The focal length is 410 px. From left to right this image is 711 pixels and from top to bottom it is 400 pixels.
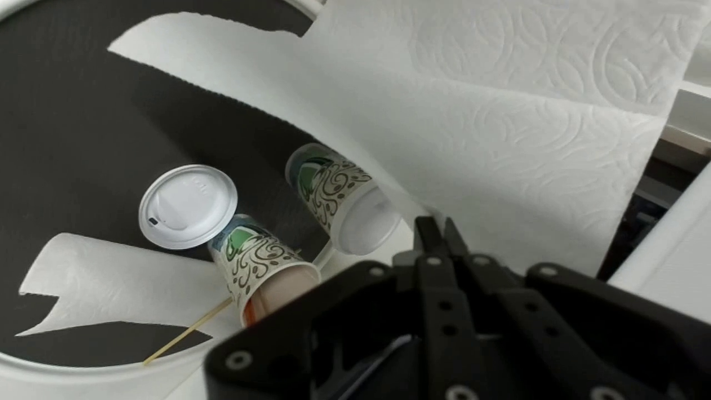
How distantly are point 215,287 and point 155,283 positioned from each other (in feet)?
0.235

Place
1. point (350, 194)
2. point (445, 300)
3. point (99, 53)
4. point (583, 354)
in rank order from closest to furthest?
1. point (583, 354)
2. point (445, 300)
3. point (99, 53)
4. point (350, 194)

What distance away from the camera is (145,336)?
46.3 cm

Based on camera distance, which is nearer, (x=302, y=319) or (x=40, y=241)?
(x=302, y=319)

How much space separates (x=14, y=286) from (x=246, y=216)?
0.686 feet

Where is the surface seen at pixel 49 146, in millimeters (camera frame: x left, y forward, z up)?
(235, 310, 41)

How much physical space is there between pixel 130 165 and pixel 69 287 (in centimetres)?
13.1

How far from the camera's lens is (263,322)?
9.7 cm

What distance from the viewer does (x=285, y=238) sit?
0.531 metres

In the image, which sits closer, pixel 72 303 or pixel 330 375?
pixel 330 375

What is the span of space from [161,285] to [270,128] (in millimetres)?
202

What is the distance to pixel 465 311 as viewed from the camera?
0.313ft

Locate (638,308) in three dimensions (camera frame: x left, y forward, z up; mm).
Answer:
(-71, 104, -27)

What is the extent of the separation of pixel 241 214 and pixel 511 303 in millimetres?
400

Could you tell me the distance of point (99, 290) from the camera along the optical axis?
38.9 cm

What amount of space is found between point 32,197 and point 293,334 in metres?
0.333

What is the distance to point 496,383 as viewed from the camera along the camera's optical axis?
0.082 metres

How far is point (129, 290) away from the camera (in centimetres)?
40.8

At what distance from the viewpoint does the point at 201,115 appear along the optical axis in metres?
0.374

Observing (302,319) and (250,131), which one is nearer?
(302,319)

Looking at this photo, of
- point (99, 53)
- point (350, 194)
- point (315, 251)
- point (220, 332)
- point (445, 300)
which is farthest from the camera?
point (315, 251)

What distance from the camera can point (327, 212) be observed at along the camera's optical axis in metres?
0.401

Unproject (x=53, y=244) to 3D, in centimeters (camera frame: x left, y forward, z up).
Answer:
(26.1, 35.0, -3.7)
